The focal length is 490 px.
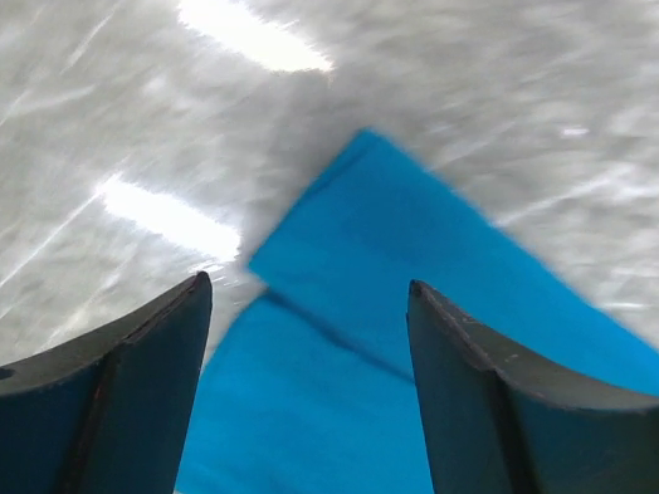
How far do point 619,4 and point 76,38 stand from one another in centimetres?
25.7

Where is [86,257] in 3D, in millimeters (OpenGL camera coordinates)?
(-124, -5, -250)

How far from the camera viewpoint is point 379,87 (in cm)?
23.5

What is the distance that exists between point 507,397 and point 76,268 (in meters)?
0.24

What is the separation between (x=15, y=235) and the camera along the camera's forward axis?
24.4cm

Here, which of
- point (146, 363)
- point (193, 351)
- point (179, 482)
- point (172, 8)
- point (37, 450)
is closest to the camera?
point (37, 450)

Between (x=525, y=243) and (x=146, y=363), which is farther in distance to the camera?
(x=525, y=243)

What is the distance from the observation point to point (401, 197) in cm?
25.1

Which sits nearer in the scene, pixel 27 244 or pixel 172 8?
pixel 172 8

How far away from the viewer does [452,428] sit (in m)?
0.10

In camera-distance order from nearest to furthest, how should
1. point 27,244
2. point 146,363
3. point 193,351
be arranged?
point 146,363
point 193,351
point 27,244

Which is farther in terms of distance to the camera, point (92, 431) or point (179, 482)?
point (179, 482)

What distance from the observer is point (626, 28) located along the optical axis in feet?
0.77

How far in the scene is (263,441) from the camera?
285 millimetres

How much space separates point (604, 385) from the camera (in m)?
0.07

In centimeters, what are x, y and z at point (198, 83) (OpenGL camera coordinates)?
(-6.2, 7.7, -22.9)

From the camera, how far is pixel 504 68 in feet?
0.78

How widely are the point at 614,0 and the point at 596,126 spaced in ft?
0.20

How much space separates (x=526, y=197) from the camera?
25.8cm

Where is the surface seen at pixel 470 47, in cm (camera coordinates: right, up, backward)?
(6.8, 9.6, -23.3)

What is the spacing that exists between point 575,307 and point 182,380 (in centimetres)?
23.2

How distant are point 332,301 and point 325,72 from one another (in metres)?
0.12

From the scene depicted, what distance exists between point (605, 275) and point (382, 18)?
0.18m
